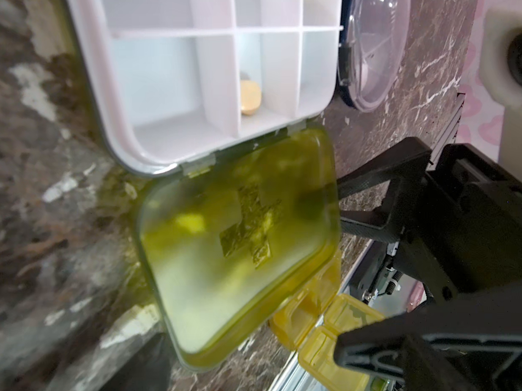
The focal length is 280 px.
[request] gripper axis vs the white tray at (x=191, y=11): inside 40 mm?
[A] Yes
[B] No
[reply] [B] No
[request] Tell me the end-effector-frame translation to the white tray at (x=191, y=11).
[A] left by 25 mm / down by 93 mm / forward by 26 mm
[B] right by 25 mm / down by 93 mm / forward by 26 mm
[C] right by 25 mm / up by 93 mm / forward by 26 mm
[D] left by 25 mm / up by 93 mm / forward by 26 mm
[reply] [D] left by 25 mm / up by 93 mm / forward by 26 mm
